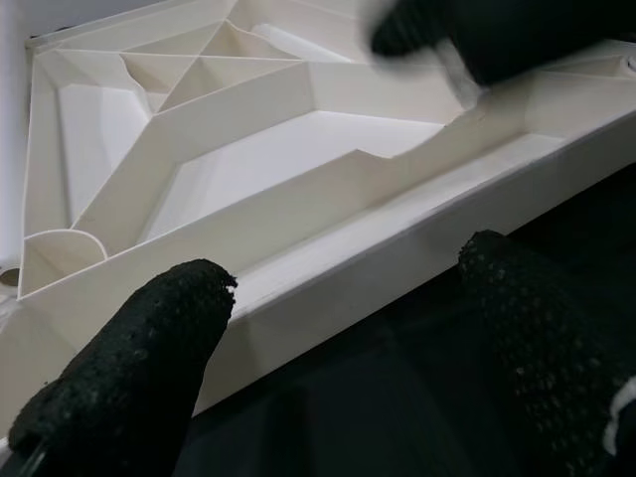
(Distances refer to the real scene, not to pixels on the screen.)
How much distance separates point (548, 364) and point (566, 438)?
0.038 ft

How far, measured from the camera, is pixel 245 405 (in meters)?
0.128

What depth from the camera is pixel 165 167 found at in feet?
0.680

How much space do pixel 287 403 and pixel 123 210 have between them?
0.104 metres

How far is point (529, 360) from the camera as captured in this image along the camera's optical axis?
0.237 ft

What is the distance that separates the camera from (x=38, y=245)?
0.135 meters

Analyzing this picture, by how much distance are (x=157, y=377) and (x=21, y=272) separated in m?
0.092

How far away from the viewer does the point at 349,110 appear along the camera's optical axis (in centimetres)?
24.3

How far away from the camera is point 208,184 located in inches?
8.06

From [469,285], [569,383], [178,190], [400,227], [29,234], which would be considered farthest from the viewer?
[178,190]

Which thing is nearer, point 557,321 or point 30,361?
point 557,321

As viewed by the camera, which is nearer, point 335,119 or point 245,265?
point 245,265

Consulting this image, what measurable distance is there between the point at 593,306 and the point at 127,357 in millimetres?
74

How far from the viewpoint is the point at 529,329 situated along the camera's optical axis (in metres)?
0.071

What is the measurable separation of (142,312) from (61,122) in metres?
0.264

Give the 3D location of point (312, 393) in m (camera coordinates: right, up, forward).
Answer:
(-0.003, -0.052, 0.134)

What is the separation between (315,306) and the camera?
118 mm

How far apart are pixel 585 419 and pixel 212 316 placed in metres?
0.070

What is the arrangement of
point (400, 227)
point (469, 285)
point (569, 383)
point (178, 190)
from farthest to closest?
point (178, 190) → point (400, 227) → point (469, 285) → point (569, 383)

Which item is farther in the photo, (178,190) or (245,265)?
(178,190)

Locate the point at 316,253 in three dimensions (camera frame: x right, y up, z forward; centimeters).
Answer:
(-0.2, -0.6, 14.8)

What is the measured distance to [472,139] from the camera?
0.180 meters

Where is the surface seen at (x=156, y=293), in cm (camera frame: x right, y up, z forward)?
(-3.0, -1.0, 7.4)
